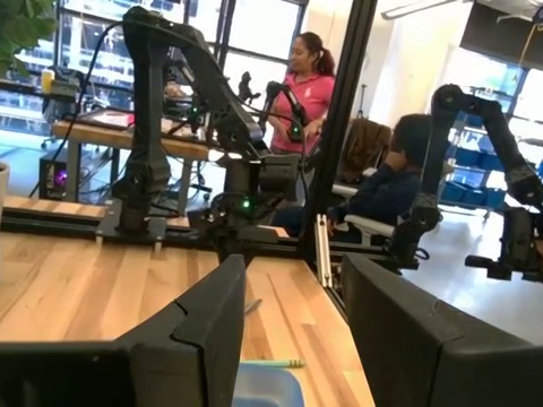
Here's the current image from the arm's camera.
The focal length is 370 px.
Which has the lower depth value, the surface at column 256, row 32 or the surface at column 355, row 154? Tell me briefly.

the surface at column 355, row 154

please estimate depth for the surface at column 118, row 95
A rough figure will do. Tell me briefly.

That's 12 feet.

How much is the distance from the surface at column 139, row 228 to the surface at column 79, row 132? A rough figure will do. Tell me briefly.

I get 4 feet.

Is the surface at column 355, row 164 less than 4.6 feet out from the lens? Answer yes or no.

no

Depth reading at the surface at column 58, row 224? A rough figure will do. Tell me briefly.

Approximately 2 feet.

